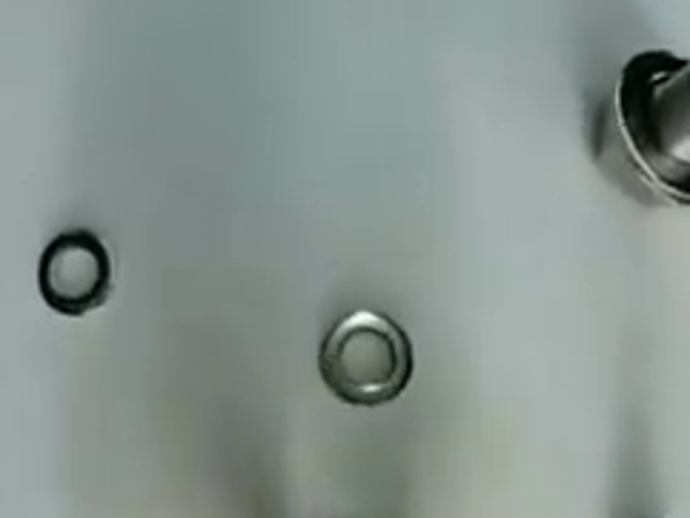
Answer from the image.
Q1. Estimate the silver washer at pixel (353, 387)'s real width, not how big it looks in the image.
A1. 1.9 centimetres

